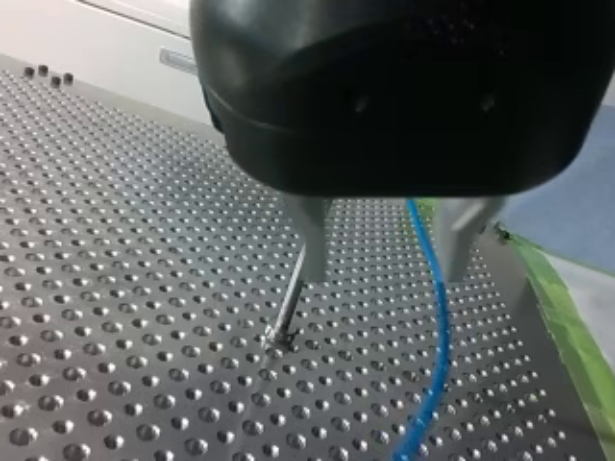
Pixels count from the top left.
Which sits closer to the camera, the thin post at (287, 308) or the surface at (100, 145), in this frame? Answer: The thin post at (287, 308)
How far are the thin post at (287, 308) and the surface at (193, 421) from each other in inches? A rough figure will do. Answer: 4 inches
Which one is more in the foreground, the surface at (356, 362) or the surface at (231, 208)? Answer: The surface at (356, 362)
